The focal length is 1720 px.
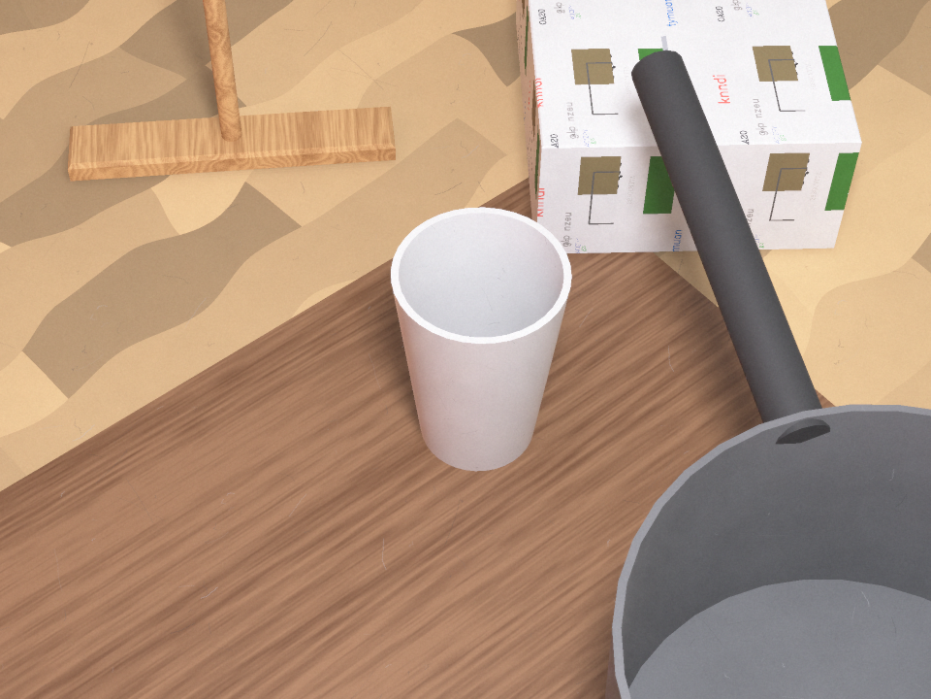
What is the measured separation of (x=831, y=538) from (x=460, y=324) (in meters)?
0.180

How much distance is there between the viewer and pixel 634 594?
605 mm

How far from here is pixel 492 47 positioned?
2.983 ft

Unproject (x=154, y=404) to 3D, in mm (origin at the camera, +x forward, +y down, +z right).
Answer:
(758, 24, -137)

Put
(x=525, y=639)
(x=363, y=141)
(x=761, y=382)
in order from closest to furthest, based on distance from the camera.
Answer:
(x=761, y=382), (x=525, y=639), (x=363, y=141)

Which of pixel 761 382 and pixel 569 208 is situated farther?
pixel 569 208

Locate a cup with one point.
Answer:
[479,298]

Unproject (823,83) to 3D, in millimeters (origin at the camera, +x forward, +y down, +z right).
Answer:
(787, -122, 164)

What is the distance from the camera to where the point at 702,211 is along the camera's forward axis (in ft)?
2.157

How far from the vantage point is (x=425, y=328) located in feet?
2.157

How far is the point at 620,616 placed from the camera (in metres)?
0.562

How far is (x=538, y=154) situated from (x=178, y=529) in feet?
0.762

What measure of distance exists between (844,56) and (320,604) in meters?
0.422

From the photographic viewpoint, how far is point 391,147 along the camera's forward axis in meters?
0.847

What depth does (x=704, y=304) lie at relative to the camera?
0.798 metres

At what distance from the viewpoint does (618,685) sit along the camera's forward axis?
0.547 meters

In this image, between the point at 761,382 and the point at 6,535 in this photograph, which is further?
the point at 6,535

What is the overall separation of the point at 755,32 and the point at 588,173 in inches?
4.46
